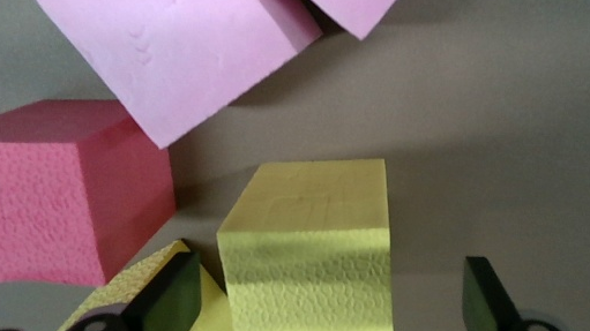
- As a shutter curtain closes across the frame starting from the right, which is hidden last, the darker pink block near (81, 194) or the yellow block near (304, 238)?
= the darker pink block
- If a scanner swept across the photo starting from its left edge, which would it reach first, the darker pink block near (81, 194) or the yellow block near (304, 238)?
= the darker pink block
